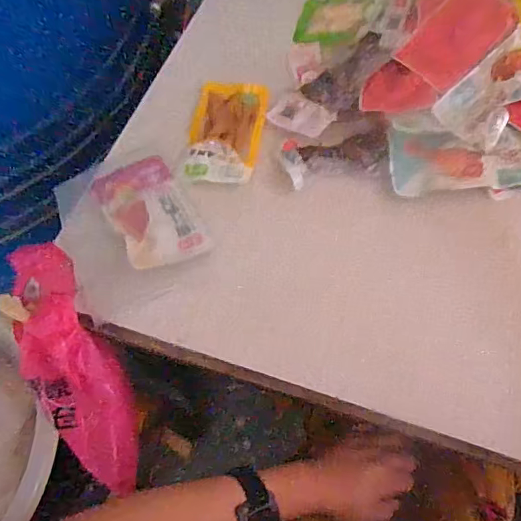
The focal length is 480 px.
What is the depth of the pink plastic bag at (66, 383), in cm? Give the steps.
Edges: (13, 250), (131, 491)
Real size: about 25.7 cm
Size in the image = sqrt((131 - 13)^2 + (491 - 250)^2) = 268 px
Distance = focal length * real size / size in the image = 480 * 25.7 / 268 = 46.0 cm
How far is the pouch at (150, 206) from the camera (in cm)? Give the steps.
Edges: (122, 165), (176, 263)
Real size: about 11.4 cm
Size in the image = sqrt((176 - 122)^2 + (263 - 165)^2) = 112 px
Distance = focal length * real size / size in the image = 480 * 11.4 / 112 = 48.9 cm
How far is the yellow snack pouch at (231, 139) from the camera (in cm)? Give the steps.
Edges: (235, 83), (218, 184)
Real size: about 11.3 cm
Size in the image = sqrt((235 - 218)^2 + (184 - 83)^2) = 102 px
Distance = focal length * real size / size in the image = 480 * 11.3 / 102 = 53.2 cm
